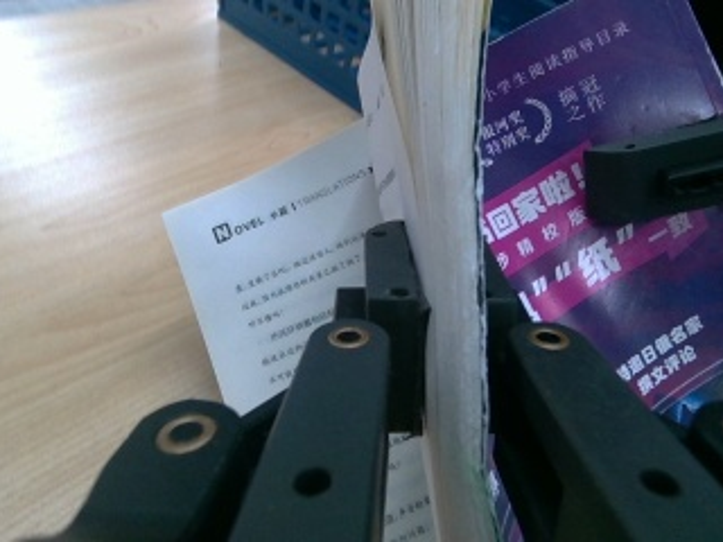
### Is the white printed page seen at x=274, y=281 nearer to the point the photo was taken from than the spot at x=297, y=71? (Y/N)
Y

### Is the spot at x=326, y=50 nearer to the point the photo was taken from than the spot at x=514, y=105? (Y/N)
N

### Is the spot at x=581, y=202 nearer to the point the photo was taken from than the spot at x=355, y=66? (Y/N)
Y

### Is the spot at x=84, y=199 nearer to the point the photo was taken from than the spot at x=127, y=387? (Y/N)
N

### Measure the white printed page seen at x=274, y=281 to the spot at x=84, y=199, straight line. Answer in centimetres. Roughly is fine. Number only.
13

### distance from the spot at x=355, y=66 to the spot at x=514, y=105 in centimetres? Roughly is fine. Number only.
21

